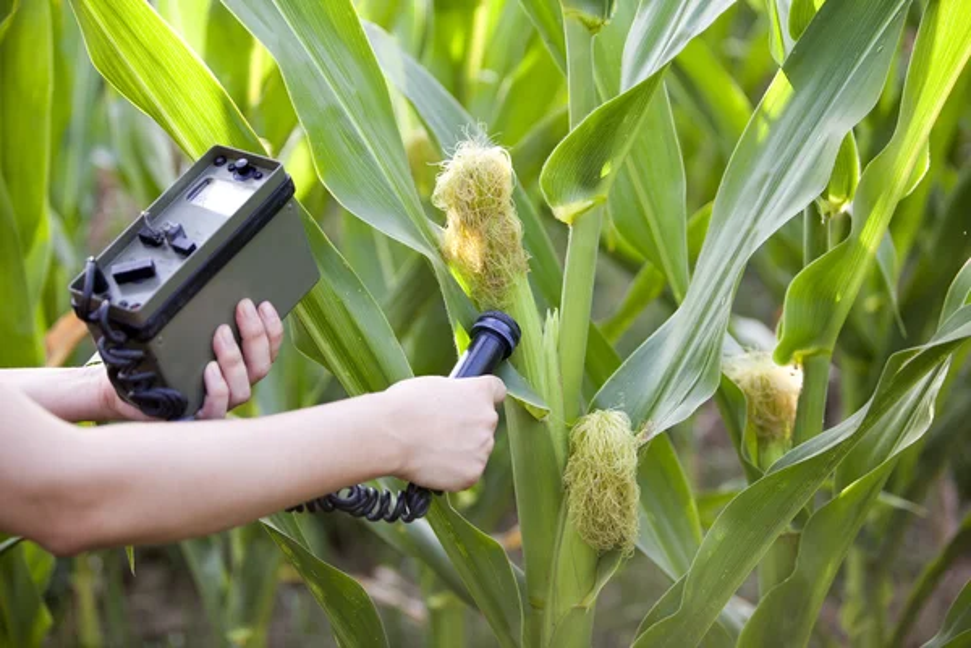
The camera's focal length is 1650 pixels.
1. Tell me which of the spot at pixel (279, 287) and the spot at pixel (63, 470) is more distant from the lens.
spot at pixel (279, 287)
2. What's the distance to the yellow corn silk at pixel (481, 222) from the camera position? Use metres.
1.36
3. Let me know the depth of the spot at pixel (567, 324). Use metres.
1.45
4. At what distance from the camera does the spot at pixel (75, 378) appear? Use metres.
1.34
